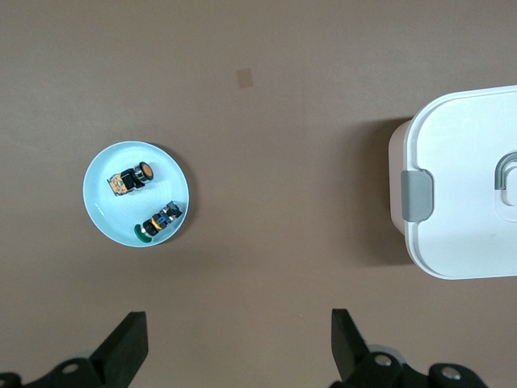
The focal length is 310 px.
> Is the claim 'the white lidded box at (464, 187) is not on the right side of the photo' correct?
No.
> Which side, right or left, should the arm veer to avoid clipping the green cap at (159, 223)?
Right.
